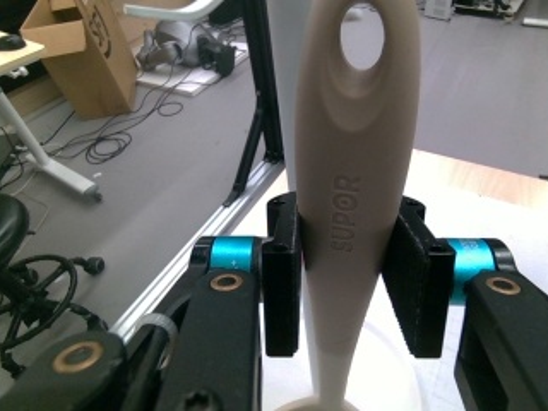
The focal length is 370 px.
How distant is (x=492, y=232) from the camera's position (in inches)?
20.69

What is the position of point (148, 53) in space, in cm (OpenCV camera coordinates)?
(-78.0, -94.9, 239.4)

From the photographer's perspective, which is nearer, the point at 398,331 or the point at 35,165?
the point at 398,331

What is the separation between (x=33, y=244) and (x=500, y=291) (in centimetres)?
176.5

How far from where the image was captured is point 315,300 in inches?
4.25

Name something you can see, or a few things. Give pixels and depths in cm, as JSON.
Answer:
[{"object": "slotted spoon", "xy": [358, 163], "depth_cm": 7.8}]

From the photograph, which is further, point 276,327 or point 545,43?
point 545,43

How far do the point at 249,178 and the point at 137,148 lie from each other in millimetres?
668

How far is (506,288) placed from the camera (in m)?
0.07

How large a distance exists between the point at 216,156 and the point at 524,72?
1821mm

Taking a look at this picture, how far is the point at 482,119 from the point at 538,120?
0.27m

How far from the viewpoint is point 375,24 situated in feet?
9.15

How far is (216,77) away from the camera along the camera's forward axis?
2.32m

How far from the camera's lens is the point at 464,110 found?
1.83m

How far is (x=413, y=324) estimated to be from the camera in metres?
0.08

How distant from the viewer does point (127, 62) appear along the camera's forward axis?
2.27 metres

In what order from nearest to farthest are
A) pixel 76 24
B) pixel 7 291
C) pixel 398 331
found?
pixel 398 331, pixel 7 291, pixel 76 24

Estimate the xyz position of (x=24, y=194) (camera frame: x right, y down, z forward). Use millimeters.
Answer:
(-1104, -50, 1751)
